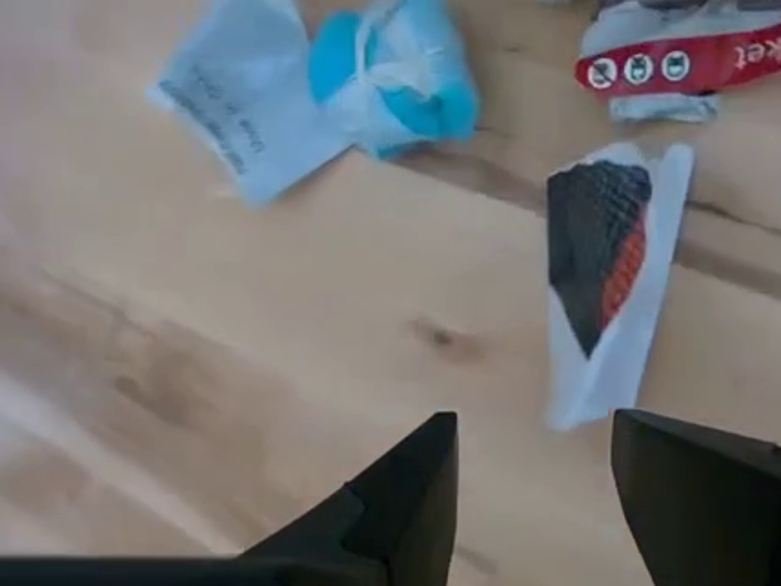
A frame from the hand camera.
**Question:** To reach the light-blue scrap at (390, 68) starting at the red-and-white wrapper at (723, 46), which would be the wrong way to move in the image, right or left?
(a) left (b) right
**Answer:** b

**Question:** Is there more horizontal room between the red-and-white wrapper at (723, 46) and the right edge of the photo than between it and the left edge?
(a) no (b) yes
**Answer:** a

